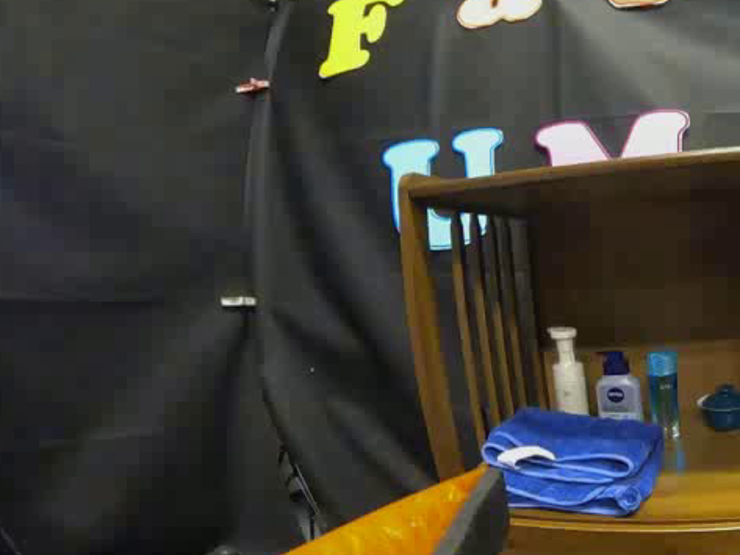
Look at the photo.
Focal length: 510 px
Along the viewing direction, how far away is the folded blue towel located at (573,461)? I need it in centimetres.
45.3
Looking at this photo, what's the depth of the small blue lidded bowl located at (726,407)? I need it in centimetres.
51.4
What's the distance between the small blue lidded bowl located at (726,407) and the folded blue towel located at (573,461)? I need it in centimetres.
25.5
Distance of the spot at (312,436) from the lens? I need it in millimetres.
1441
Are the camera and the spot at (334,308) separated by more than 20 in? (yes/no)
yes
